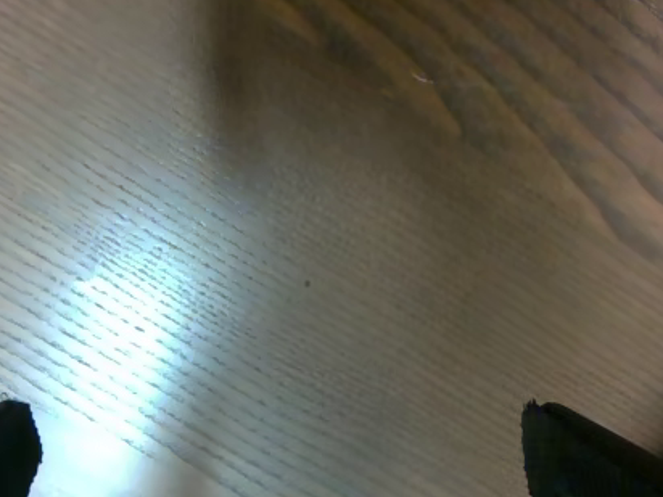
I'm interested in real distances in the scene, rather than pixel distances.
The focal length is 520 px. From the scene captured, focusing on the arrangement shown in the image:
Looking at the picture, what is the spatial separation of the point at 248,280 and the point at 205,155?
0.168 ft

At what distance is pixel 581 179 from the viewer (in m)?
0.209

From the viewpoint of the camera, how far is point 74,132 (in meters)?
0.179

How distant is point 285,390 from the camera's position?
21.9 centimetres

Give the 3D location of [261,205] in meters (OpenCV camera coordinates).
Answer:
(-0.027, -0.016, 0.196)

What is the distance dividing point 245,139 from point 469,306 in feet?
0.365

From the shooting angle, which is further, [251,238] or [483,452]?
[483,452]

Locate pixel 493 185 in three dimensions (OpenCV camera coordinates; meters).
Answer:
(0.061, -0.024, 0.206)

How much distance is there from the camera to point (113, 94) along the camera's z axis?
0.178 m

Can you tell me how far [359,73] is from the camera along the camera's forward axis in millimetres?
187

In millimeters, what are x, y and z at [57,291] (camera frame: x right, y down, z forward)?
(-108, 17, 194)

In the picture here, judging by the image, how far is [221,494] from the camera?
22.9 cm

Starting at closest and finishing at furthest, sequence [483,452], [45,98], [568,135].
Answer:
[45,98]
[568,135]
[483,452]

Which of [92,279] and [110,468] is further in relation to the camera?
[110,468]

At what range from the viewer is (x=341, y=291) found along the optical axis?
210mm

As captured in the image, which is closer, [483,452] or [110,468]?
[110,468]

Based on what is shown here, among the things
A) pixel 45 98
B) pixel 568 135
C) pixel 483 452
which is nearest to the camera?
pixel 45 98

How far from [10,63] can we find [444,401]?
8.44 inches

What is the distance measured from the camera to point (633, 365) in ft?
0.774

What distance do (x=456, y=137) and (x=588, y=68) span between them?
0.052 metres

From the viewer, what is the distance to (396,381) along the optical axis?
0.735 feet

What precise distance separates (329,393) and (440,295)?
0.062m

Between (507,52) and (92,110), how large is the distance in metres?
0.149
